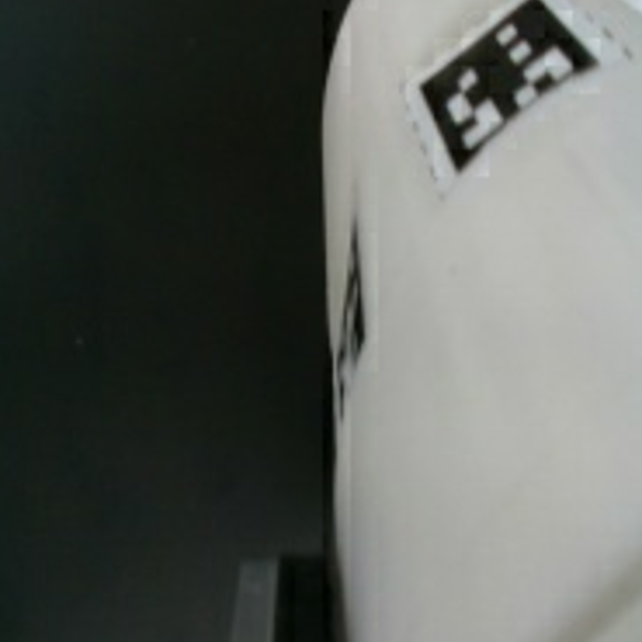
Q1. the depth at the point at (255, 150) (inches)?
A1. about 6.6 inches

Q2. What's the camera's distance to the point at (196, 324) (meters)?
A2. about 0.162 meters

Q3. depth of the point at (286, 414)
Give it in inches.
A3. about 6.5 inches

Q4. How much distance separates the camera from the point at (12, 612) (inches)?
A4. about 5.8 inches

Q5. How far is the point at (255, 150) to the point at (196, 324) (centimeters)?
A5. about 3.5 centimeters

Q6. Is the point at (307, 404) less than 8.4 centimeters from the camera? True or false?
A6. false

